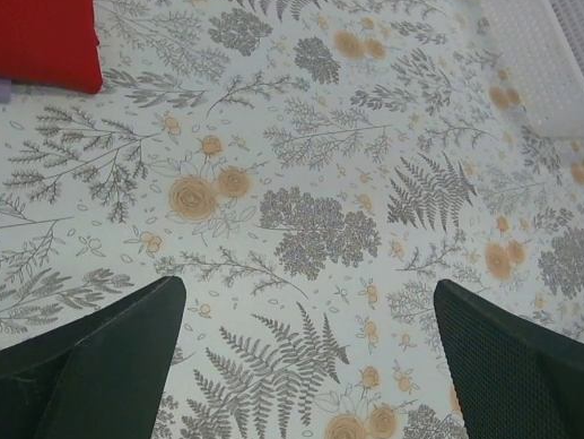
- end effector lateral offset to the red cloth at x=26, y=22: 20.6 cm left
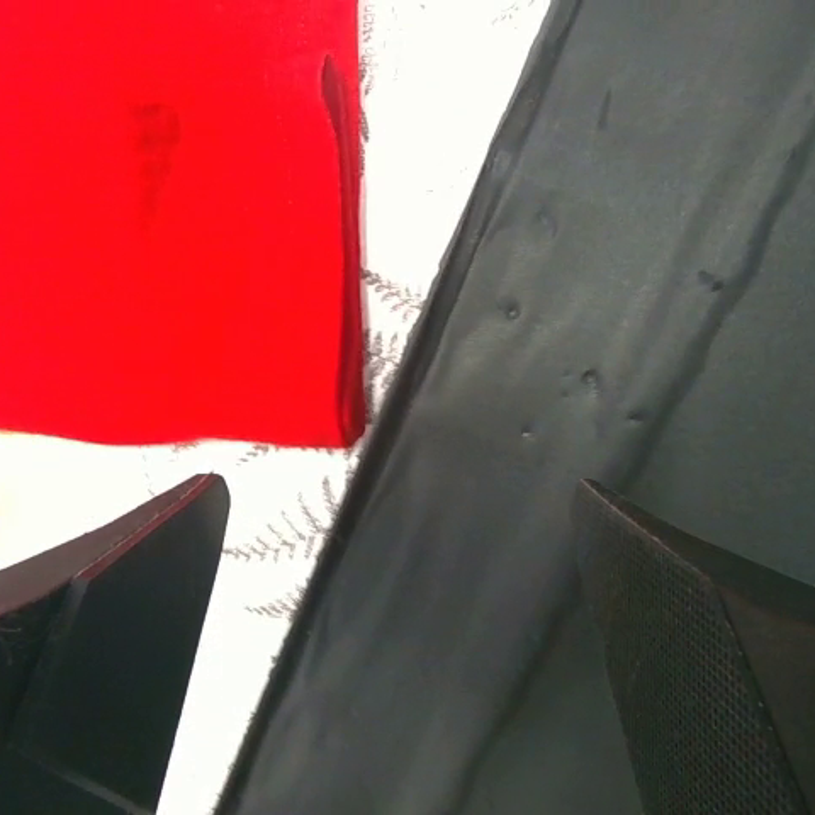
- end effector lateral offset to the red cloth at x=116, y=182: 8.0 cm left
